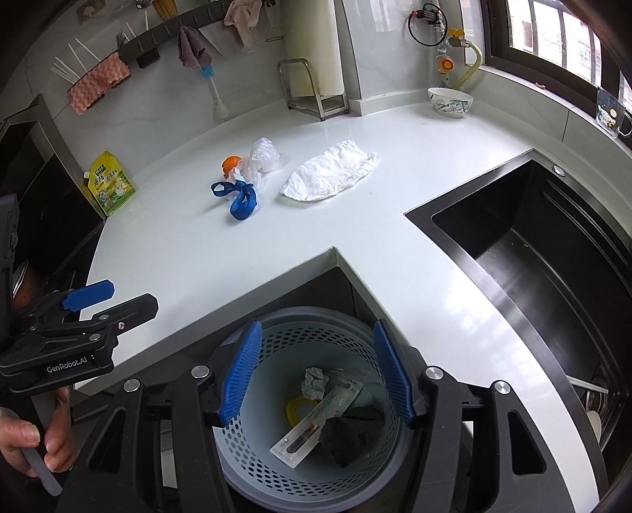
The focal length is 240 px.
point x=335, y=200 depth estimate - 12 inches
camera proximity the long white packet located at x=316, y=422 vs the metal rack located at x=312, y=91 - the long white packet
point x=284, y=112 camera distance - 24 inches
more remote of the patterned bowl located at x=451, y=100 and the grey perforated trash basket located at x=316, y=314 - the patterned bowl
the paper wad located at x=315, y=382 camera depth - 18 inches
